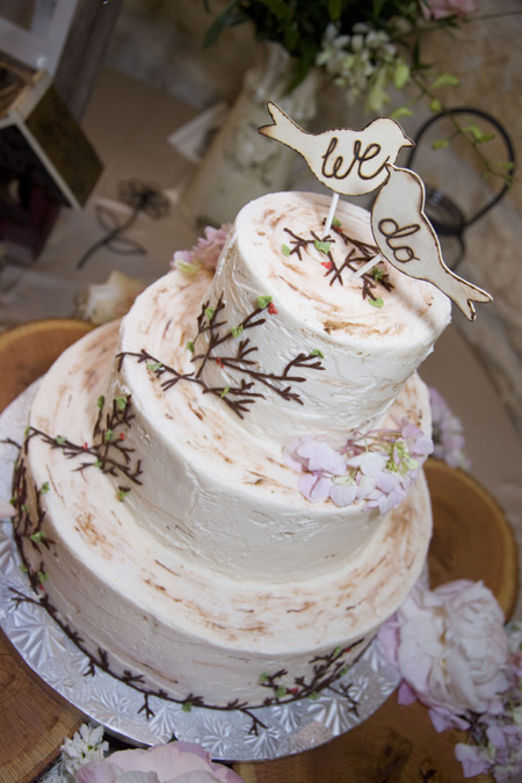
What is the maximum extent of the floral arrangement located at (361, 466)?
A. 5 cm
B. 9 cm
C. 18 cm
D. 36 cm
B. 9 cm
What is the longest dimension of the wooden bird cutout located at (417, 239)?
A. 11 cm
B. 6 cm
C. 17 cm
A. 11 cm
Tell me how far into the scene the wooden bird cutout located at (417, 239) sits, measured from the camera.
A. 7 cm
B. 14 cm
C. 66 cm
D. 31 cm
C. 66 cm
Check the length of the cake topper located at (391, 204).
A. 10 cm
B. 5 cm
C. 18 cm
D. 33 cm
C. 18 cm
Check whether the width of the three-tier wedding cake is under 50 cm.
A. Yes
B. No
A. Yes
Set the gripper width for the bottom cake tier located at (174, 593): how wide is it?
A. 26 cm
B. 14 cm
A. 26 cm
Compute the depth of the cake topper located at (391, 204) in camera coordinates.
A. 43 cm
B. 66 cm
B. 66 cm
